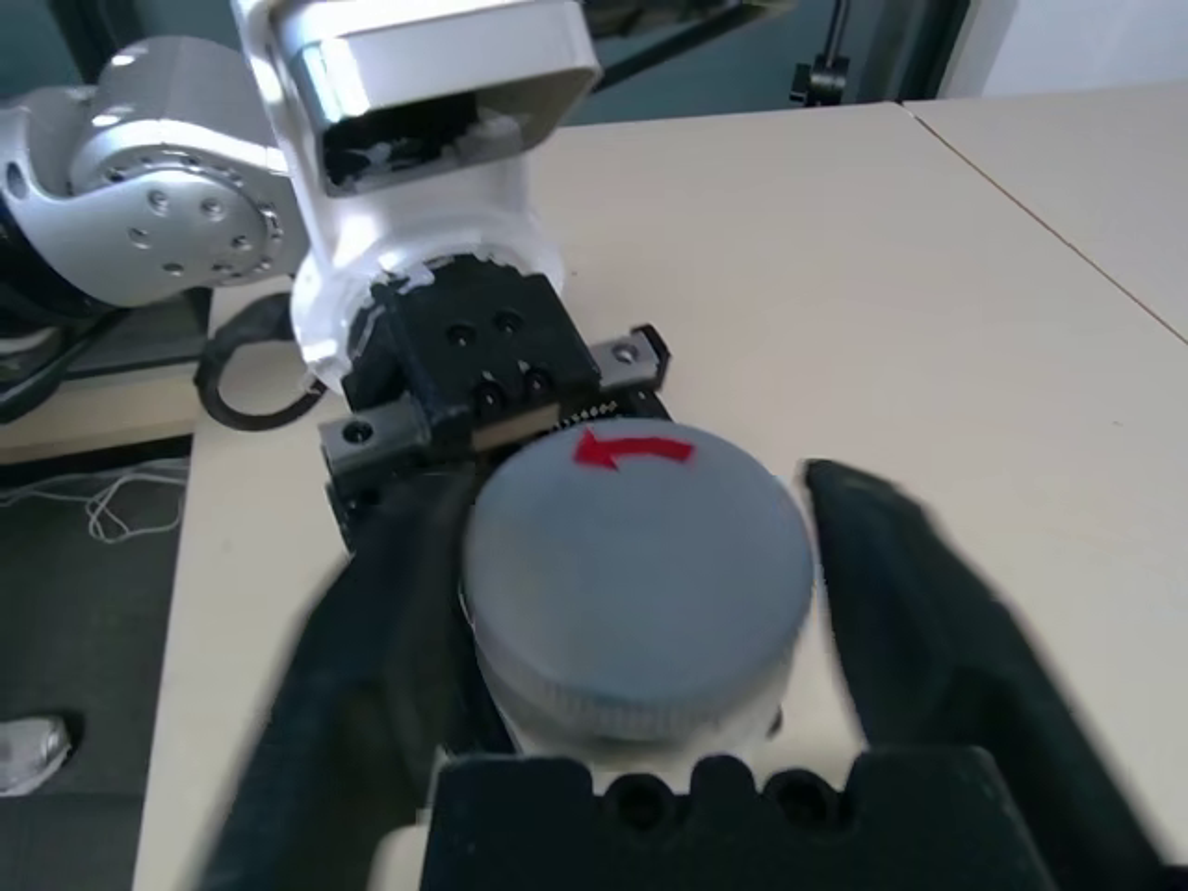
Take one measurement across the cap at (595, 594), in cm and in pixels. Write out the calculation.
True size ≈ 5.0 cm
Edges: (463, 594), (812, 594)
Size in the image = 812 - 463 = 349 px
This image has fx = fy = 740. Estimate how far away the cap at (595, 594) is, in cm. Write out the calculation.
Depth = focal length × true size / size in the image = 740 × 5.0 / 349 = 10.6 cm
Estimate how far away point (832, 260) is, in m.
0.536
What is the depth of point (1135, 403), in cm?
43.3
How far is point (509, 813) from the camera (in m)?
0.060
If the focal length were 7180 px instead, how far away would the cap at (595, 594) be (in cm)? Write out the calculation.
Depth = focal length × true size / size in the image = 7180 × 5.0 / 349 = 102.9 cm
